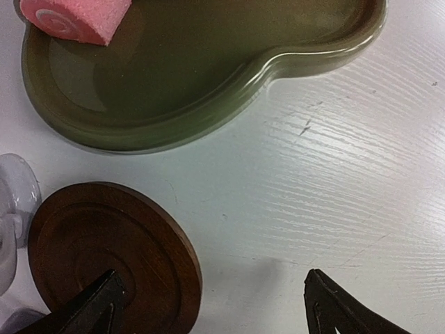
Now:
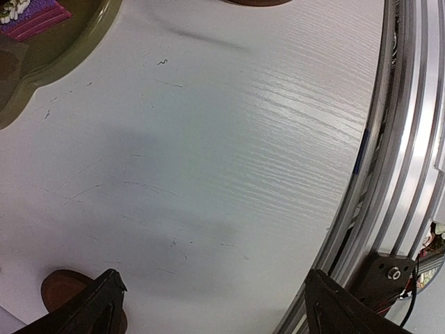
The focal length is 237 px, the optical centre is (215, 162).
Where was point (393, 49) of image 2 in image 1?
out of view
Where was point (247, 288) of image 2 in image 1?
out of view
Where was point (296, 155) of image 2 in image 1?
out of view
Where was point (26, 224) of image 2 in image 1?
[217, 327]
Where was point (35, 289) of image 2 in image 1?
out of view
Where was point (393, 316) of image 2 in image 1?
out of view
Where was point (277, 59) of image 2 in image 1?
out of view
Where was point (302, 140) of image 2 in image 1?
out of view
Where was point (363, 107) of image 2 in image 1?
out of view
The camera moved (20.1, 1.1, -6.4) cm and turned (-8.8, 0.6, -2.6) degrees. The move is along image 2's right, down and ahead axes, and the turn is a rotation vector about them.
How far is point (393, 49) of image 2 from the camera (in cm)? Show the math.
Same point in image 1: out of view, so can't triangulate
Depth ≈ 16.6 cm
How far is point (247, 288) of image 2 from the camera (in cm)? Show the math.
Same point in image 1: out of view, so can't triangulate
Depth ≈ 19.7 cm
